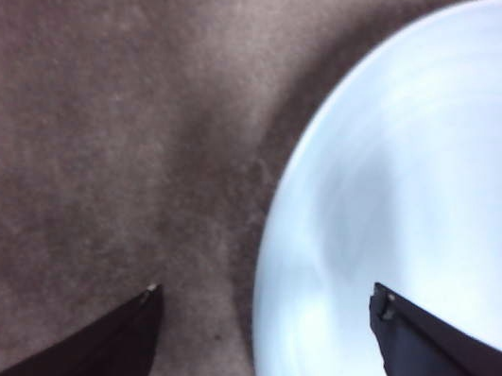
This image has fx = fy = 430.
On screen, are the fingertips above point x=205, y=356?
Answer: Yes.
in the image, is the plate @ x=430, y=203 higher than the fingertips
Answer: Yes.
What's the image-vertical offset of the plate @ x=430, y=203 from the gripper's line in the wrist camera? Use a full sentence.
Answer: Seen from the wrist camera, the plate @ x=430, y=203 sits off the gripper axis vertically, at 0.8 inches up.
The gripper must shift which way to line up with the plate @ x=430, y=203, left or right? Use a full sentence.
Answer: To bring the tool in line with the plate @ x=430, y=203, nudge it right.
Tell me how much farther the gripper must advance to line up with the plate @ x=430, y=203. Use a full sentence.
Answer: Ignoring sideways offset, the plate @ x=430, y=203 is ahead of the fingertips along the tool axis by 1.3 inches.
